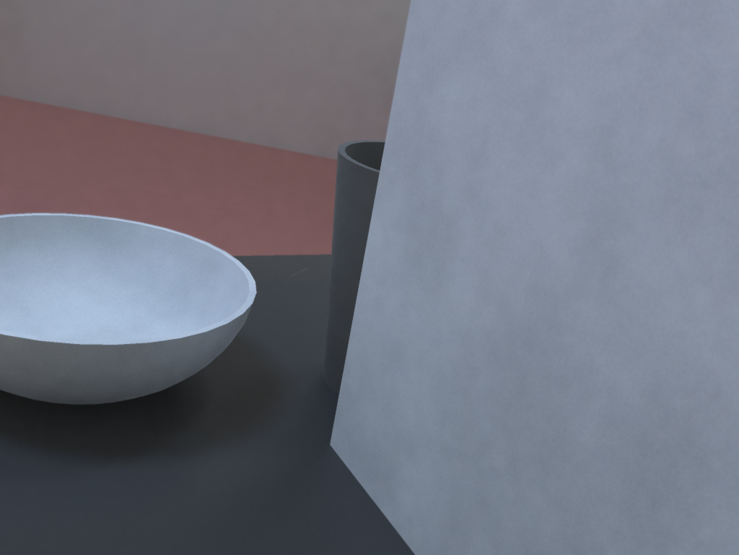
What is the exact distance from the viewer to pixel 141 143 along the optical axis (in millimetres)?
3502

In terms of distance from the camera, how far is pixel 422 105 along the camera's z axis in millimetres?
324

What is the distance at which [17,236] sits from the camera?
448 millimetres

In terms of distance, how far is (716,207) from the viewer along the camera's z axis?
213 millimetres

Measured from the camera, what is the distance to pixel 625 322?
23.9cm

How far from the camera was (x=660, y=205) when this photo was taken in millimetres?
228

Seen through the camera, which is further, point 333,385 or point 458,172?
point 333,385

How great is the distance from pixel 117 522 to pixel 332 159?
3.52m

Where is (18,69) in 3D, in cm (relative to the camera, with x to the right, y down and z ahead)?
(-140.9, -83.6, 379.4)

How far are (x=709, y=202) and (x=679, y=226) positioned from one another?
10mm

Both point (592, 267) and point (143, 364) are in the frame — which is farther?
point (143, 364)

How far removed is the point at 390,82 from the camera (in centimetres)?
368.5

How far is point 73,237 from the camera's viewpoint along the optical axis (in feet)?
1.52

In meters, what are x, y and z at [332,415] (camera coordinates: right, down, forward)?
(-0.016, 0.061, 0.414)

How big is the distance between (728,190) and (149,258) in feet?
1.04

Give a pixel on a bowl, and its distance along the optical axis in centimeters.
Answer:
(111,303), 45.8 centimeters

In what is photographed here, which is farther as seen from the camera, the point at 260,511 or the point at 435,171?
the point at 260,511

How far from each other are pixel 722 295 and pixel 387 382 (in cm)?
15.8
